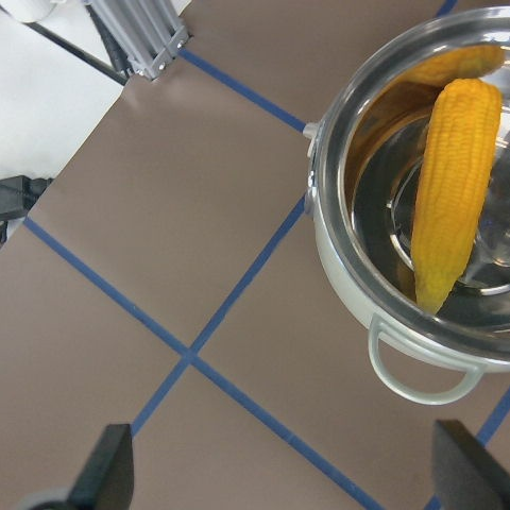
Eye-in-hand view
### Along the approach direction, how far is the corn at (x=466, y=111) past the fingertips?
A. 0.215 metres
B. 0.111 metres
A.

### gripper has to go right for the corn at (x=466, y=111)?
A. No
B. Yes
B.

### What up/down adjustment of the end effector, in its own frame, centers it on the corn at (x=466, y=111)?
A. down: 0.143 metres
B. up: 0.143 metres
B.

